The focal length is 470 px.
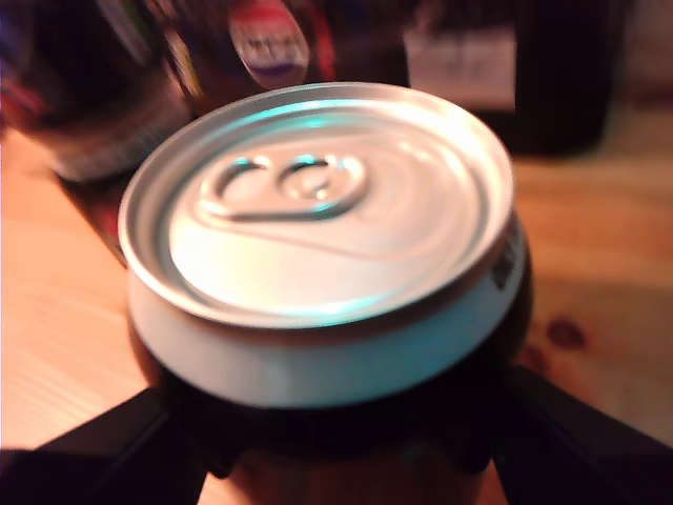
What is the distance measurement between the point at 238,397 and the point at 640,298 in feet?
0.654

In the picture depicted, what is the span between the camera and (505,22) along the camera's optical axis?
9.33 inches

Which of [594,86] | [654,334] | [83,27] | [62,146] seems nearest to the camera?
[83,27]

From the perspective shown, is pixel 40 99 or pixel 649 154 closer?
pixel 40 99

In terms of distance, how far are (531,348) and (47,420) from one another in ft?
0.760

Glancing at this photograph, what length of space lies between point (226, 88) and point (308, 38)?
91mm

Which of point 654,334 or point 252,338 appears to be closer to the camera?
point 252,338

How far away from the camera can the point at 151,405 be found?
0.093m

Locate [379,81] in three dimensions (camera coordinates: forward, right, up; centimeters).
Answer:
(29.4, 2.2, 10.7)

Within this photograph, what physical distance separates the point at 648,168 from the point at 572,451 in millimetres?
229

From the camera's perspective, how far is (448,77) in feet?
0.886

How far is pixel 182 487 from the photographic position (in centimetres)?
9.9

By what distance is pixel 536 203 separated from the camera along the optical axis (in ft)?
0.850

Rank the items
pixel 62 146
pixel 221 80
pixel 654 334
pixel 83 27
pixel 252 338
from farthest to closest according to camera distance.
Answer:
1. pixel 221 80
2. pixel 654 334
3. pixel 62 146
4. pixel 83 27
5. pixel 252 338

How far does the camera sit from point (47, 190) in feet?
1.353

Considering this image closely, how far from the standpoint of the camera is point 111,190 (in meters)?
0.180

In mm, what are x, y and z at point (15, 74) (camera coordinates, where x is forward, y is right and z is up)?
(149, -103, 57)

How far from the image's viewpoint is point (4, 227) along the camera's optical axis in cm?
38.5

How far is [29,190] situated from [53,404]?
257 millimetres

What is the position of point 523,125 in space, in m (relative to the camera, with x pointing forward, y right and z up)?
(0.269, 0.101, 0.073)

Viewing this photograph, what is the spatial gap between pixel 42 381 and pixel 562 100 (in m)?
0.315

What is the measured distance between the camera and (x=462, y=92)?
0.272m

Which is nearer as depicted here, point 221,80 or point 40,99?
point 40,99
